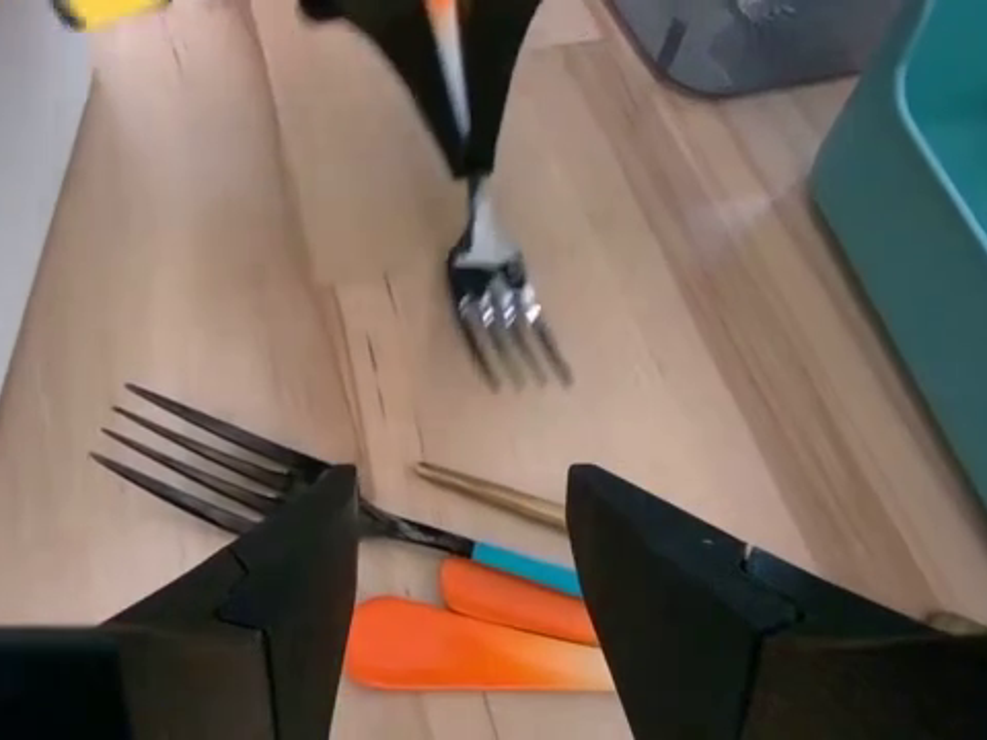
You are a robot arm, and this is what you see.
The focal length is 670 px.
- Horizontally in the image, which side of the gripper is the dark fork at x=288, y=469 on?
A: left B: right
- A
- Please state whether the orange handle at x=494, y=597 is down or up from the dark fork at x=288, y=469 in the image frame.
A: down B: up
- A
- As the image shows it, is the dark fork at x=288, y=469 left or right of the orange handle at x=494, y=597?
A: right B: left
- B
